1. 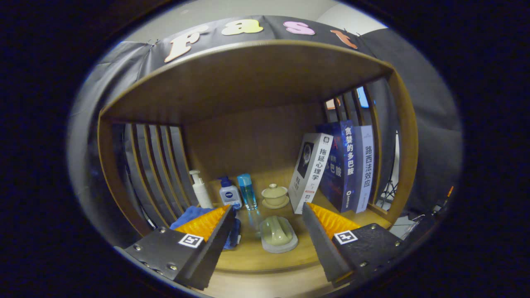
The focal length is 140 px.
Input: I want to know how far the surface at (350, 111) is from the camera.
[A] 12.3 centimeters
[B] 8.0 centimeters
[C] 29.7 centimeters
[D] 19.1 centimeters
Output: [C] 29.7 centimeters
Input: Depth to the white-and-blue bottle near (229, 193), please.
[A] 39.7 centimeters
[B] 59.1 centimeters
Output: [A] 39.7 centimeters
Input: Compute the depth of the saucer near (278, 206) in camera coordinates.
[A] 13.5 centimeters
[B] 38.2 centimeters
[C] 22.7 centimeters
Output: [B] 38.2 centimeters
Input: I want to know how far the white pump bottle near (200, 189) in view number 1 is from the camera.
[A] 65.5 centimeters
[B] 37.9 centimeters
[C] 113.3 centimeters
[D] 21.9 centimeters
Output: [B] 37.9 centimeters
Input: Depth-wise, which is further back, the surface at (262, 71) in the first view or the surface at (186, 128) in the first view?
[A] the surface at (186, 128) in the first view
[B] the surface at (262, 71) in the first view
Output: [A] the surface at (186, 128) in the first view
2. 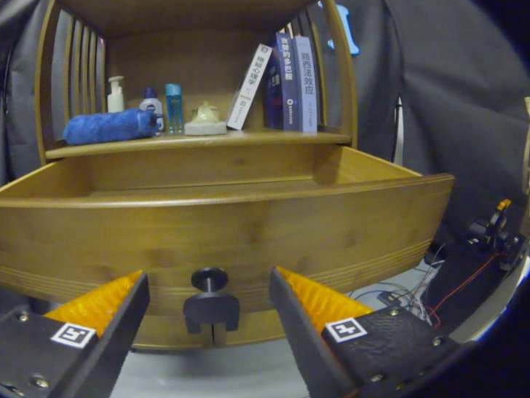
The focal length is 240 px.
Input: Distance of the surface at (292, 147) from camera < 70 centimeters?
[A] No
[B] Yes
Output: [B] Yes
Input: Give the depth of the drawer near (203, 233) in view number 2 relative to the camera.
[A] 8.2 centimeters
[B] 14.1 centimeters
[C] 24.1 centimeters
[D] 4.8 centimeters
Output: [B] 14.1 centimeters
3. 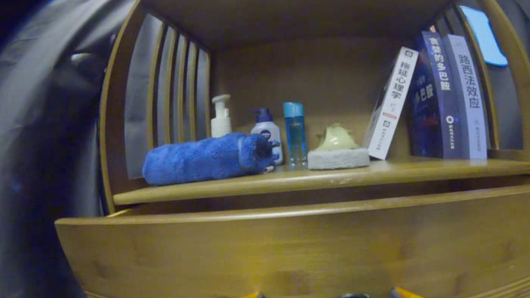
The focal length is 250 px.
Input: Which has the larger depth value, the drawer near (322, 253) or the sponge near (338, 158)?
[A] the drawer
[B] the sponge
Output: [B] the sponge
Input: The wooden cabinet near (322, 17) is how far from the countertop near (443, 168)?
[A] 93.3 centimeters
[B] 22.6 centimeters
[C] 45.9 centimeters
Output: [C] 45.9 centimeters
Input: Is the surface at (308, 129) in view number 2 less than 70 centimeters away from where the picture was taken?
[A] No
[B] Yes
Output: [B] Yes
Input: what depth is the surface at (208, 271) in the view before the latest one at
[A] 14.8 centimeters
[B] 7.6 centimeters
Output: [A] 14.8 centimeters
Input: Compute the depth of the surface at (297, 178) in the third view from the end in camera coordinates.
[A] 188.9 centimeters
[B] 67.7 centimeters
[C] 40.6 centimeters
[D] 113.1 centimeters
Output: [C] 40.6 centimeters
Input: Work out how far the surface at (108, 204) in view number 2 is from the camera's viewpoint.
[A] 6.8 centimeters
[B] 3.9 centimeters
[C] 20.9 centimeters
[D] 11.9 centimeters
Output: [D] 11.9 centimeters
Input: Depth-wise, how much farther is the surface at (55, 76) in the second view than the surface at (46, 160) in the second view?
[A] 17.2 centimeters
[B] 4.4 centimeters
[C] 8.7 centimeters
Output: [A] 17.2 centimeters
